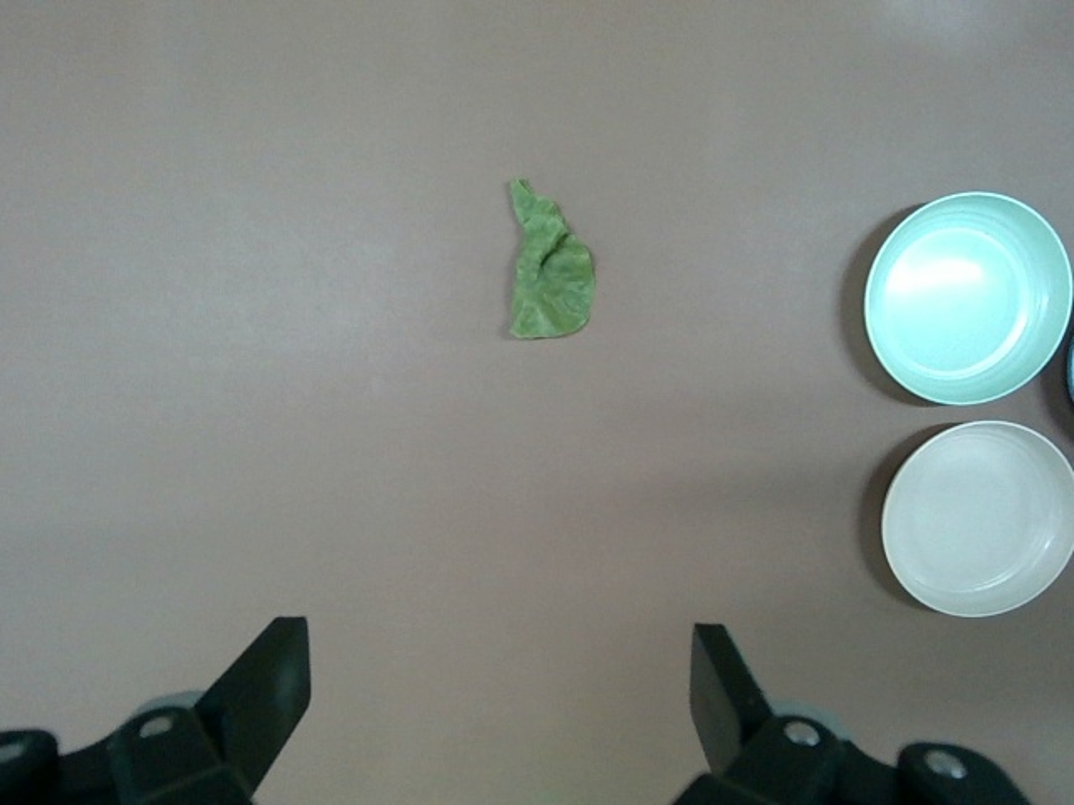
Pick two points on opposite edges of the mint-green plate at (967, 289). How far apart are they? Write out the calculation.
Physical span ≈ 19.7 cm
Edge pixels: (968, 193), (968, 403)
Span in the image = 403 − 193 = 210 px
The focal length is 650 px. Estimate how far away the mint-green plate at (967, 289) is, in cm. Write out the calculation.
Depth = focal length × physical span ÷ span in the image = 650 × 19.7 ÷ 210 = 61.0 cm
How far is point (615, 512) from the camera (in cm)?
65.0
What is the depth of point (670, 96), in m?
0.61
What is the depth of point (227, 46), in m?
0.59
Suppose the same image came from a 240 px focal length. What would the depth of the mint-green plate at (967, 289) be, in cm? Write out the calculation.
Depth = focal length × physical span ÷ span in the image = 240 × 19.7 ÷ 210 = 22.5 cm
